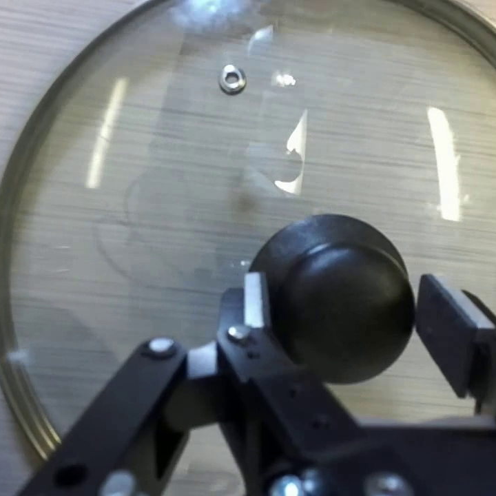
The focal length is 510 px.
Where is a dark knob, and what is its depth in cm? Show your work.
Pixel: (342, 317)
Endpoints: (307, 217), (370, 378)
Size in pixels = sqrt((370 - 307)^2 + (378 - 217)^2) = 173 px
Actual size: about 5.9 cm
Distance = focal length * actual size / size in pixels = 510 * 5.9 / 173 = 17.4 cm
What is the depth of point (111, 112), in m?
0.192
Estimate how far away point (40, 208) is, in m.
0.193
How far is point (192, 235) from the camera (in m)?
0.201
